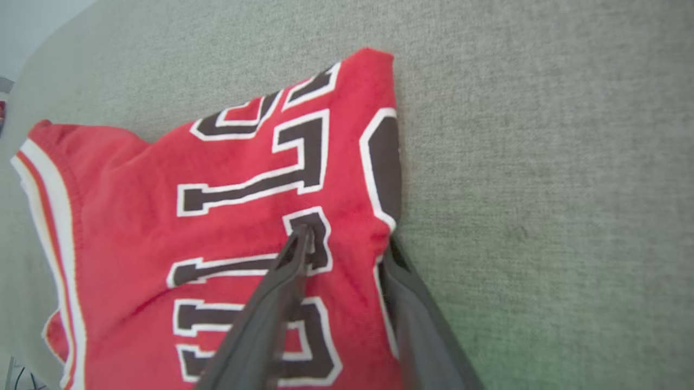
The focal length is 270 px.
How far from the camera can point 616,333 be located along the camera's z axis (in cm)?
6.9

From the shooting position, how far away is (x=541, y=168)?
0.082 m

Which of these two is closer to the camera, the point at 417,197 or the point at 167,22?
the point at 417,197

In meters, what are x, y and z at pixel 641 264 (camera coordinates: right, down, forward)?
(0.081, 0.019, 0.069)

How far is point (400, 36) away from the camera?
108 millimetres

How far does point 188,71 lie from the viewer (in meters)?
0.158

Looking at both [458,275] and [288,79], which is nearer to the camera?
[458,275]

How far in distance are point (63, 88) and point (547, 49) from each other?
1.334ft

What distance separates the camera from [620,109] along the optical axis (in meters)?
0.077

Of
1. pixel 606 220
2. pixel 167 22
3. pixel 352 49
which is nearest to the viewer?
pixel 606 220

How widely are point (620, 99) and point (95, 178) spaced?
0.209m

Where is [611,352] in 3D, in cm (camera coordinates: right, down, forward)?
(7.3, 4.3, 6.9)

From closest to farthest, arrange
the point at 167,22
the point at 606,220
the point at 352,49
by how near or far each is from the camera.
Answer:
1. the point at 606,220
2. the point at 352,49
3. the point at 167,22

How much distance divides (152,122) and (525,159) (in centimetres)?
19.5

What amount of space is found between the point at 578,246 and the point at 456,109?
5.7cm

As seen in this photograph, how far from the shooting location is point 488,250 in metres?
0.083

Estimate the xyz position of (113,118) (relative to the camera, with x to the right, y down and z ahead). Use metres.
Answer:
(-0.164, -0.055, 0.184)

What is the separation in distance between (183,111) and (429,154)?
138 mm

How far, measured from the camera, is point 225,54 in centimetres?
14.8

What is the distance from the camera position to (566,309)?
2.92 inches

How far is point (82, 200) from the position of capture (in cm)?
12.4

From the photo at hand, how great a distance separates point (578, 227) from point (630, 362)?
0.038 m
